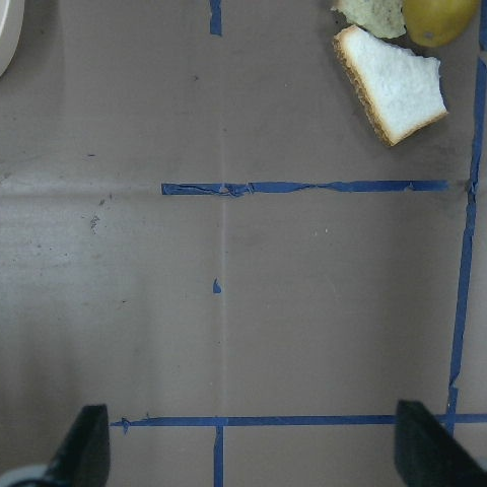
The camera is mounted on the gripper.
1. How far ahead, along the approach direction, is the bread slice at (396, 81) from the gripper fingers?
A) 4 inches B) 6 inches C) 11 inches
C)
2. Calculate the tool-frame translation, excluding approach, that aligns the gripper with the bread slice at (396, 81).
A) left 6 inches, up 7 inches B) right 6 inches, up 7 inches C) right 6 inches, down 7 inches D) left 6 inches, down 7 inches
B)
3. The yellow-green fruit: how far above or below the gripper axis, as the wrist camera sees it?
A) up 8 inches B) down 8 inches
A)
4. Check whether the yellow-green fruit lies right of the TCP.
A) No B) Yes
B)
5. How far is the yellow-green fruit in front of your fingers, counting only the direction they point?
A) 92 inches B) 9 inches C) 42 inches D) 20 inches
B)
